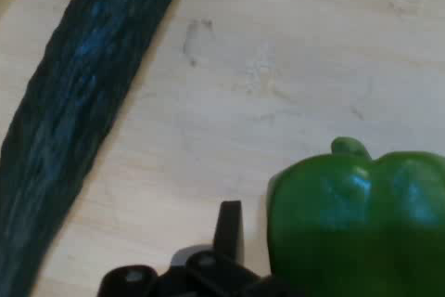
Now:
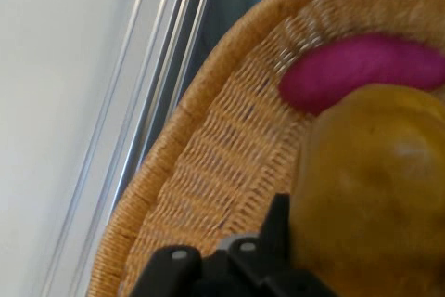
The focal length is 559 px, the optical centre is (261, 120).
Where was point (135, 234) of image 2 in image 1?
out of view
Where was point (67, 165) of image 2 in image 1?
out of view
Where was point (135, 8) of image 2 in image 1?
out of view
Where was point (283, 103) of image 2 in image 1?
out of view
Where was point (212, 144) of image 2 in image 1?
out of view
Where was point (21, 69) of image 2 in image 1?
out of view
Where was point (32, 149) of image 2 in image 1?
out of view
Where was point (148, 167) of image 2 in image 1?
out of view
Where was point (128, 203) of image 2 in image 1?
out of view
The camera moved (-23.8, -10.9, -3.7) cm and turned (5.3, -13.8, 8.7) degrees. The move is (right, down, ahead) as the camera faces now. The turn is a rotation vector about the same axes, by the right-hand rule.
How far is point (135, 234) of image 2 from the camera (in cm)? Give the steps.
In image 1: out of view, so can't triangulate
Depth ~ 39.3 cm
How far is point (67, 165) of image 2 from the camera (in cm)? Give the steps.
In image 1: out of view, so can't triangulate
Depth ~ 53.3 cm
